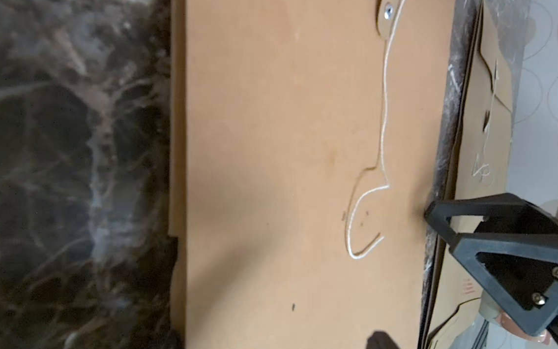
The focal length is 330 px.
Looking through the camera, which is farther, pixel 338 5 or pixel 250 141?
pixel 338 5

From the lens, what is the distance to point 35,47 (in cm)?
6.4

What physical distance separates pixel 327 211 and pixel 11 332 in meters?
0.113

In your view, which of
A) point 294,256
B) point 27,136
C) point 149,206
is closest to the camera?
point 27,136

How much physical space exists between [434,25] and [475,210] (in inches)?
5.29

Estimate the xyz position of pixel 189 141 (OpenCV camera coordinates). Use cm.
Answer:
(-2.5, -0.9, 9.0)

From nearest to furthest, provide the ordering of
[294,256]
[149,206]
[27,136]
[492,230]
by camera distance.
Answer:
[27,136]
[149,206]
[294,256]
[492,230]

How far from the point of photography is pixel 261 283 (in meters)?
0.121

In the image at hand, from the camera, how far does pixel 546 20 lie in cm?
61.1

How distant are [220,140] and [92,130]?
0.115 feet

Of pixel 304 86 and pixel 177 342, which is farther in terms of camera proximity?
pixel 304 86

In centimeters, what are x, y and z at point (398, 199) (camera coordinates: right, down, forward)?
(7.7, 1.5, 21.5)

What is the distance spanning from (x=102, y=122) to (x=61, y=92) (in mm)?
10

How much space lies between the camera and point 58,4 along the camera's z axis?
65 mm

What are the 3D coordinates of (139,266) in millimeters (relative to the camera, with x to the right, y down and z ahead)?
(-37, 23, 88)

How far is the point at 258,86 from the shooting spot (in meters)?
0.107

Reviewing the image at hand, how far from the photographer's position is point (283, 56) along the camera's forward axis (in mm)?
114

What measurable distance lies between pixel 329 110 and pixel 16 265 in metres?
0.114

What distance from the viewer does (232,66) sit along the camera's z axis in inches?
3.86

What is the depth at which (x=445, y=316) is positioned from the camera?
13.82 inches

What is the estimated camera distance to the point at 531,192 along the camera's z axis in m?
0.643
